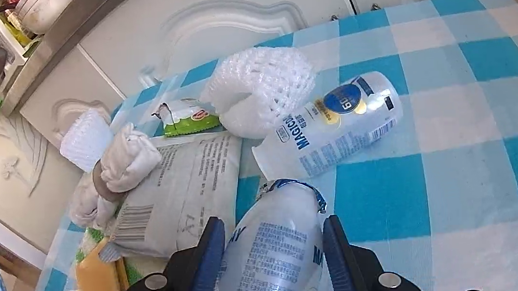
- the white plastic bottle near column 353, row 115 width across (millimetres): 41
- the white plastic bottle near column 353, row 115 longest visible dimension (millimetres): 98
